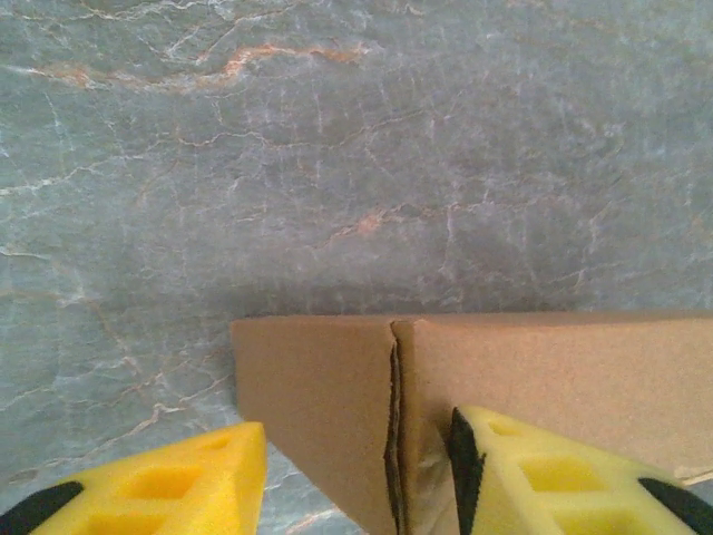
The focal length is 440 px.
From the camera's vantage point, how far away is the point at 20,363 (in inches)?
7.56

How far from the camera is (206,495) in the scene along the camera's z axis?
6.0cm

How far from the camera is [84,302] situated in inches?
7.96

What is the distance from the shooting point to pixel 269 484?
242 mm

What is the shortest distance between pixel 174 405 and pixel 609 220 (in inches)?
14.10

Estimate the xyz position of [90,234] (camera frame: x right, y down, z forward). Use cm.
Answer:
(-12.1, -1.6, 20.3)

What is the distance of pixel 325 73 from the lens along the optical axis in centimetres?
25.3

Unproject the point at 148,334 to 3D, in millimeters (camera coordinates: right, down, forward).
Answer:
(-100, 33, 215)

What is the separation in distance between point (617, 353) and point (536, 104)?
0.262 metres

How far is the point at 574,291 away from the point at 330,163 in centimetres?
22.7

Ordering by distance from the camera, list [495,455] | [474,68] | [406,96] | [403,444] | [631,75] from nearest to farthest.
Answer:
[495,455] < [403,444] < [406,96] < [474,68] < [631,75]

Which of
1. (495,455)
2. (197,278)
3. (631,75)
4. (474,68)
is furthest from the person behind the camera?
(631,75)

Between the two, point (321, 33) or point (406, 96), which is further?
point (406, 96)

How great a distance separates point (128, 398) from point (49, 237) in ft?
0.273

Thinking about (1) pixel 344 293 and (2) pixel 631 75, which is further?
(2) pixel 631 75

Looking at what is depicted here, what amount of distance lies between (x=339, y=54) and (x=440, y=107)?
3.00 inches

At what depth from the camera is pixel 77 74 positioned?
199mm

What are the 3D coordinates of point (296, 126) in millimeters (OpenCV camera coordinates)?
(-30, -80, 246)

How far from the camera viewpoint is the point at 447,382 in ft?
0.302

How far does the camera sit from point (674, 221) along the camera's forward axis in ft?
1.340

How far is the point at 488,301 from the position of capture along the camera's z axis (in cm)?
30.9

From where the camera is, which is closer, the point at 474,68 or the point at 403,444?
the point at 403,444

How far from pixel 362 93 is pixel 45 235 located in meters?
0.184
